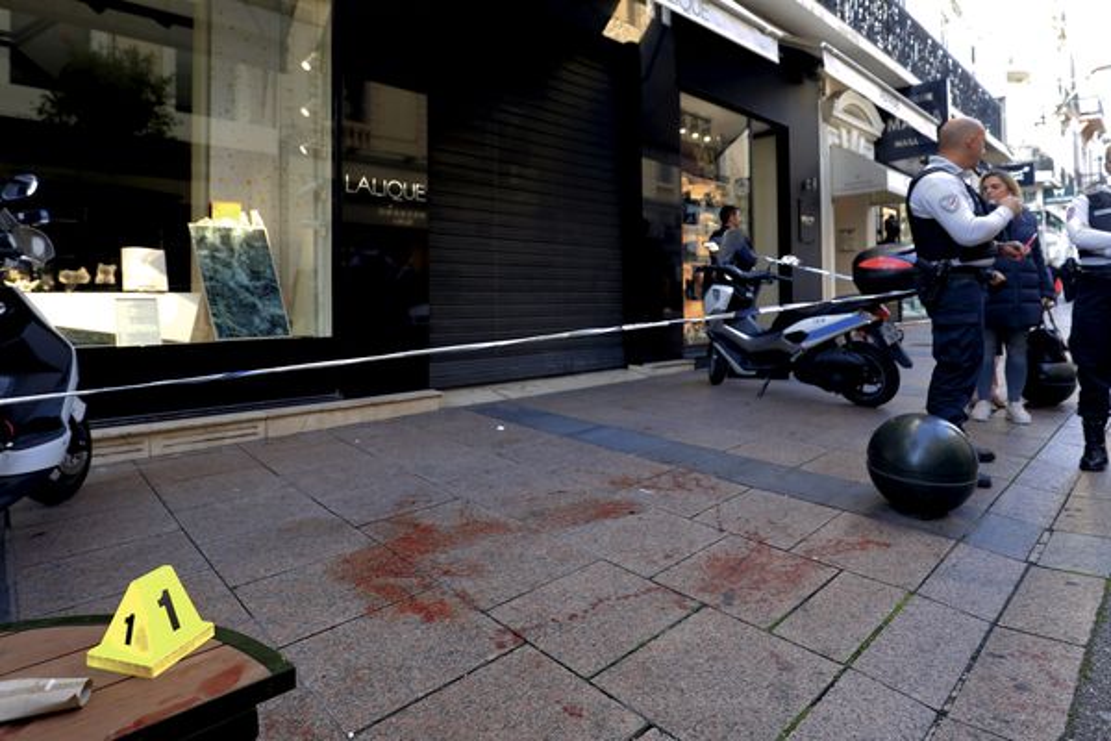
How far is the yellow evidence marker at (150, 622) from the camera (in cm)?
121.3
